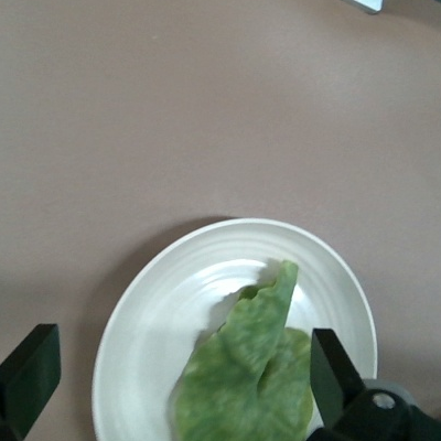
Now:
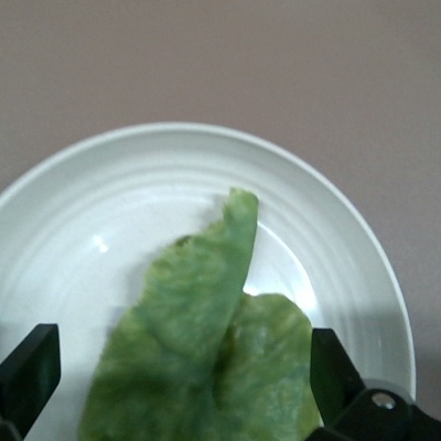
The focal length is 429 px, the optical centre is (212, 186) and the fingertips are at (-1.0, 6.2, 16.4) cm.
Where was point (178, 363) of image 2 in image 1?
[238, 369]
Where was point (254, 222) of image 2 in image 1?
[294, 283]
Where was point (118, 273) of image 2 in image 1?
[204, 308]
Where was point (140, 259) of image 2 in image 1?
[219, 300]
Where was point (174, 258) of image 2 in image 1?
[245, 306]
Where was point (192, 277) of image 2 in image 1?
[255, 318]
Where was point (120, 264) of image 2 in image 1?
[206, 302]
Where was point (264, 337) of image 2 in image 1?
[288, 357]
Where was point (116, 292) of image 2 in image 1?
[201, 320]
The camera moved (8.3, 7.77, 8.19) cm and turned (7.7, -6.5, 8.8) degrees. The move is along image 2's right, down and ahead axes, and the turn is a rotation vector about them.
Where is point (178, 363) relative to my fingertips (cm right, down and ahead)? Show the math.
Same point in image 1: (238, 369)
Lens distortion: small
Corrected for the turn = (238, 369) rotated by (-7.7, 6.5, -8.8) degrees = (326, 435)
Parallax in x = 326 - 178 = 148 px
Pixels from centre = 326 - 212 = 114 px
Depth = (focal length * move right - pixels from centre * move ahead) / parallax = (429 * 8.3 - 114 * 8.19) / 148 = (3560.7 - 933.66) / 148 = 2627.04 / 148 = 17.8 cm
Right of the camera = (x - centre x) * depth / focal length = (178 - 212) * 17.8 / 429 = -1.4 cm
Down from the camera = (y - centre y) * depth / focal length = (363 - 186) * 17.8 / 429 = 7.3 cm
Offset = (right, down, depth) - fingertips = (-1.4, 7.3, 17.8) - (-1.0, 6.2, 16.4) = (-0.4, 1.1, 1.4) cm
Would the fingertips close on that exact spot? maybe
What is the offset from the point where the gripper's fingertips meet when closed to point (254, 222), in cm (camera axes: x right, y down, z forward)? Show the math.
Same point in image 1: (294, 283)
Lens distortion: small
Corrected for the turn = (294, 283) rotated by (-7.7, 6.5, -8.8) degrees = (370, 331)
Parallax in x = 370 - 254 = 116 px
Pixels from centre = 370 - 212 = 158 px
Depth = (focal length * move right - pixels from centre * move ahead) / parallax = (429 * 8.3 - 158 * 8.19) / 116 = (3560.7 - 1294.02) / 116 = 2266.68 / 116 = 19.5 cm
Right of the camera = (x - centre x) * depth / focal length = (254 - 212) * 19.5 / 429 = 1.9 cm
Down from the camera = (y - centre y) * depth / focal length = (222 - 186) * 19.5 / 429 = 1.6 cm
Offset = (right, down, depth) - fingertips = (1.9, 1.6, 19.5) - (-1.0, 6.2, 16.4) = (2.9, -4.6, 3.1) cm
Would the fingertips close on that exact spot? no
